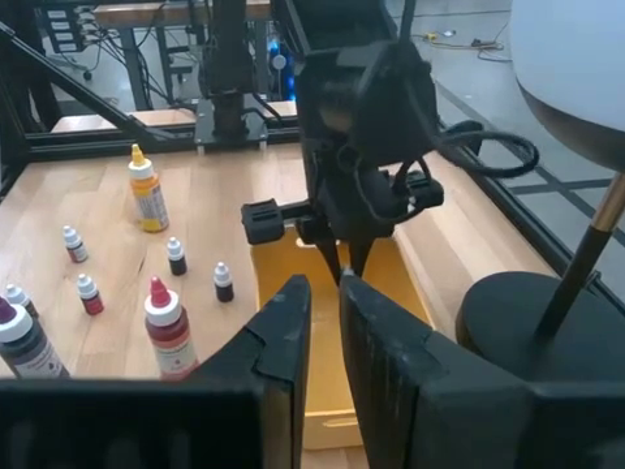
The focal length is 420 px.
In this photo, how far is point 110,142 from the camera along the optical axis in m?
0.70

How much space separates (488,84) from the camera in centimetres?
350.2

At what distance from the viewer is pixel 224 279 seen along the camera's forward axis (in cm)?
44.1

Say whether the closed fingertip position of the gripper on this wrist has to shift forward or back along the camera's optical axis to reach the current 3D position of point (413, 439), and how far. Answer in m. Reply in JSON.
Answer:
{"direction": "back", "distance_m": 0.046}

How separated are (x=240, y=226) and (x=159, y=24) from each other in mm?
1532

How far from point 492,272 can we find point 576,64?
303 millimetres

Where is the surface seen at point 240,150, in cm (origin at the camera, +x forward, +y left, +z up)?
(73.1, 12.7, 14.7)

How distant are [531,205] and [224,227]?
1.98 m

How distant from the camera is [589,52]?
0.24 meters

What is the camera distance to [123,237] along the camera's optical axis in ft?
1.76

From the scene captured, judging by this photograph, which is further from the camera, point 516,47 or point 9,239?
point 9,239

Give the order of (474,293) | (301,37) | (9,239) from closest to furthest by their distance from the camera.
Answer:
1. (301,37)
2. (474,293)
3. (9,239)

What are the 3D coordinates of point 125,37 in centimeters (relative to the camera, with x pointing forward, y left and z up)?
(174.4, 80.5, 85.0)

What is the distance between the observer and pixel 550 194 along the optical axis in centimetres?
221.8

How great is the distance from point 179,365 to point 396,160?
244 mm

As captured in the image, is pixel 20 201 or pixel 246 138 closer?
pixel 20 201

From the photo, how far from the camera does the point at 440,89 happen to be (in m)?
3.39

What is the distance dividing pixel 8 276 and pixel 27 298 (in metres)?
0.09

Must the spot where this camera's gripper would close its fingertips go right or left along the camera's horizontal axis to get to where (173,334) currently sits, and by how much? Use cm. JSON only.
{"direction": "left", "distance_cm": 11.4}

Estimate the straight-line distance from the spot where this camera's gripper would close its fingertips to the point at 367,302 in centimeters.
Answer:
2.4

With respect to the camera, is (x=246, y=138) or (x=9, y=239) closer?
(x=9, y=239)

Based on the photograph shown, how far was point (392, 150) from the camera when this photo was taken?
0.28 metres

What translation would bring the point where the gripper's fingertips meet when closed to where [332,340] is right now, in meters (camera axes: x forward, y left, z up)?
(0.308, -0.017, -0.087)

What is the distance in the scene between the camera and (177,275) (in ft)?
1.59

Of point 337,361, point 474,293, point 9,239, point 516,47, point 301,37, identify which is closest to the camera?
point 516,47

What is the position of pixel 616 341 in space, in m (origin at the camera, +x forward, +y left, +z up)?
(0.399, -0.274, -0.097)

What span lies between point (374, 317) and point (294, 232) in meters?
0.34
